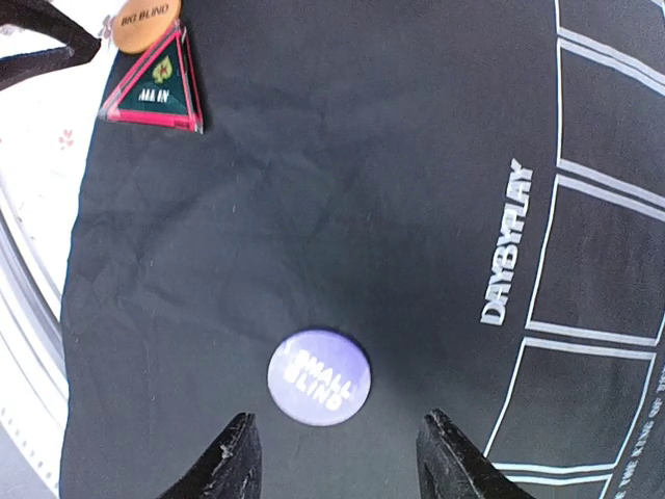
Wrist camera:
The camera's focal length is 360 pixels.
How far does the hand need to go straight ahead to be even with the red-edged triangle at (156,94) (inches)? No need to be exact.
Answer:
About 4 inches.
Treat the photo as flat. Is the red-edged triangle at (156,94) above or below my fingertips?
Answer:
The red-edged triangle at (156,94) appears above the fingertips in the photo.
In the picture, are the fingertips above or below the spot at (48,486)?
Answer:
The fingertips appear above the spot at (48,486) in the picture.
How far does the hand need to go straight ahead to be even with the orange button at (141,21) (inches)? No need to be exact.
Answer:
About 5 inches.
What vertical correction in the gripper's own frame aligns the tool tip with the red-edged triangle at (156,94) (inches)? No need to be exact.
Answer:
It's 4 inches up in the gripper's frame.
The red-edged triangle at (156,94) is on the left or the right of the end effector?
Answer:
Left, that's it.
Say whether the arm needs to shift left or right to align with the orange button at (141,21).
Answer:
Confirmed: left.
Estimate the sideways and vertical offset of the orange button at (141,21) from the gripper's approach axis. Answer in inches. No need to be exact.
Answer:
It's 4 inches left and 6 inches up in the gripper's frame.
